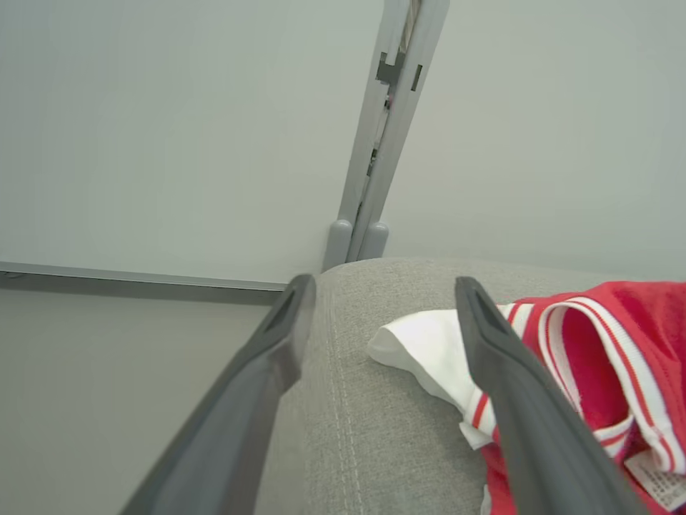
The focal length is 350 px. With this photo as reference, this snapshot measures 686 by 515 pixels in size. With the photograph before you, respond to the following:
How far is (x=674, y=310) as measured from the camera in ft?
0.47

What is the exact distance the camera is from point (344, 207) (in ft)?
2.02

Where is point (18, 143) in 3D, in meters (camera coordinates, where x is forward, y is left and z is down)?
(0.490, 0.440, -0.155)

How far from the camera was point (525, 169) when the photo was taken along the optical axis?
1.990 feet

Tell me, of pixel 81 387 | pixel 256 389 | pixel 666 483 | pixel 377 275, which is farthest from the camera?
pixel 81 387

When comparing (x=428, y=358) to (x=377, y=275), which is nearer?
(x=428, y=358)

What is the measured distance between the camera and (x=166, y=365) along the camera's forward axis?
0.60 metres

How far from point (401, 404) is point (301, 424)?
0.251ft

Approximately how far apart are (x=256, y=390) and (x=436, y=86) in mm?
539

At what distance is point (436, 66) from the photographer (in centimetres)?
49.1

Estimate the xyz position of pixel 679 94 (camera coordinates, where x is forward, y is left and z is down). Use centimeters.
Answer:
(54.2, -58.5, -28.6)

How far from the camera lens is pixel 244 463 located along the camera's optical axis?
0.07m

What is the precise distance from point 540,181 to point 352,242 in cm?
37.1

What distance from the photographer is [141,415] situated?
52.6 centimetres

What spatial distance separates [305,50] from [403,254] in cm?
39.4

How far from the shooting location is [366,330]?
283mm

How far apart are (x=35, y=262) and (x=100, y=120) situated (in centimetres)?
28.7

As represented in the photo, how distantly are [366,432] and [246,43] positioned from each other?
470 mm

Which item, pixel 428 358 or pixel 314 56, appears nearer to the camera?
pixel 428 358

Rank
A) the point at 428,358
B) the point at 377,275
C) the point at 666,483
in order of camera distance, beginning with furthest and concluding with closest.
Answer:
1. the point at 377,275
2. the point at 428,358
3. the point at 666,483

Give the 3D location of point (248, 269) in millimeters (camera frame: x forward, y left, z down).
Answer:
(665, 174, 22)

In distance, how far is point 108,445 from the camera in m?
0.49

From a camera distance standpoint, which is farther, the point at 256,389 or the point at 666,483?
the point at 666,483
